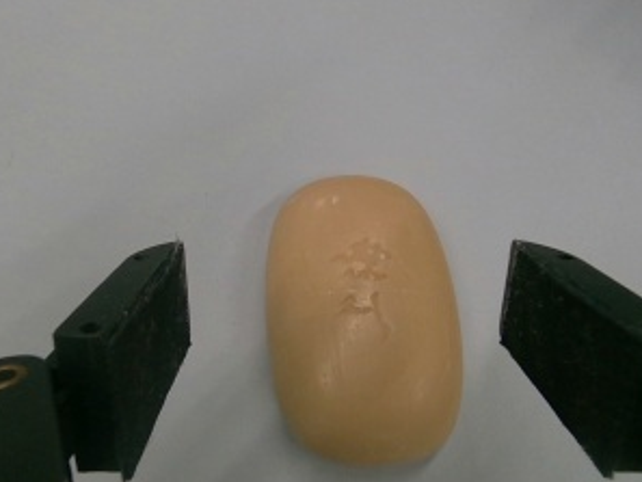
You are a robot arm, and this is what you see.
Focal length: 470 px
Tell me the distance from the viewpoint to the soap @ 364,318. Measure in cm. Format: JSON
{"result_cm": 13.0}
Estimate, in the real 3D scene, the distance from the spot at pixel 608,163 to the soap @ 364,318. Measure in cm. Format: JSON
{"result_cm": 13.2}
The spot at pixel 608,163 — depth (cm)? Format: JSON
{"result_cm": 19.3}
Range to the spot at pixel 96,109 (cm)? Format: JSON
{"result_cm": 19.0}
